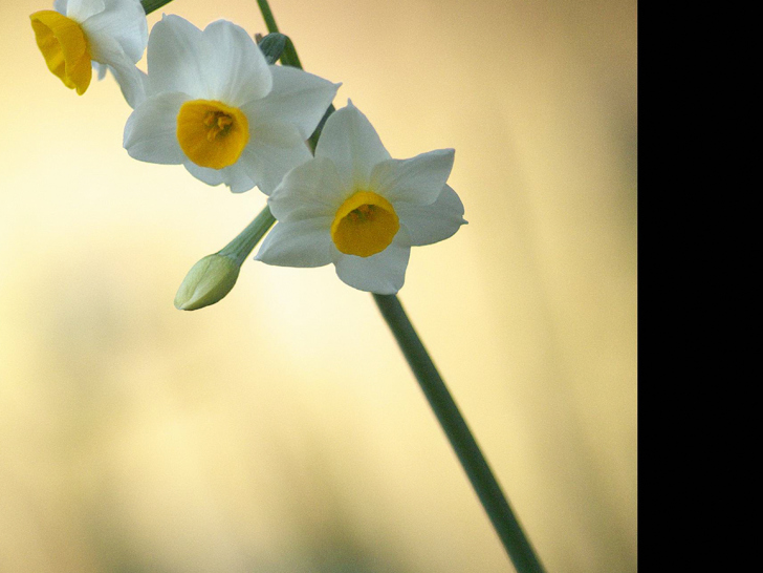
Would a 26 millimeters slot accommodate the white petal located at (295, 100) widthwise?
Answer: Yes.
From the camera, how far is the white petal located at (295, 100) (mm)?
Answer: About 171 millimeters.
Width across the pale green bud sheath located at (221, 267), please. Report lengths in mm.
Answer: About 8 millimeters.
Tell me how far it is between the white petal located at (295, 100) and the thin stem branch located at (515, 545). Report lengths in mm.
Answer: About 103 millimeters.
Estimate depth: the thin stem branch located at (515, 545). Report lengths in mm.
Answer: About 201 millimeters.
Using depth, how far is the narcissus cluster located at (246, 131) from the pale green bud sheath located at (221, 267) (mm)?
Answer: About 26 millimeters.
